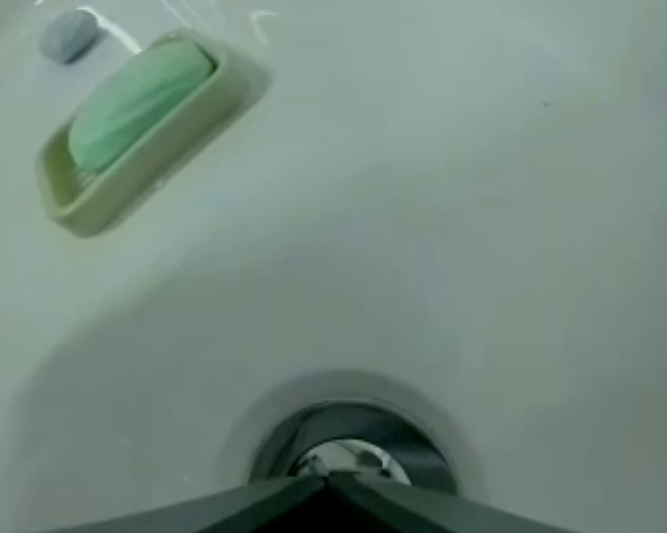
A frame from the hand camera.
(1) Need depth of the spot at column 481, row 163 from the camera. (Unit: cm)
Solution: 13.8
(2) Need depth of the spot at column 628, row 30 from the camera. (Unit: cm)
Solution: 13.7
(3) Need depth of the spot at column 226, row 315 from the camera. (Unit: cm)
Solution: 14.3
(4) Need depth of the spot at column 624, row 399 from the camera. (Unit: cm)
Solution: 9.7
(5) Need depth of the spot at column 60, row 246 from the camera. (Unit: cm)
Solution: 18.2
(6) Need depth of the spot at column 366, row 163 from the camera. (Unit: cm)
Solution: 15.1
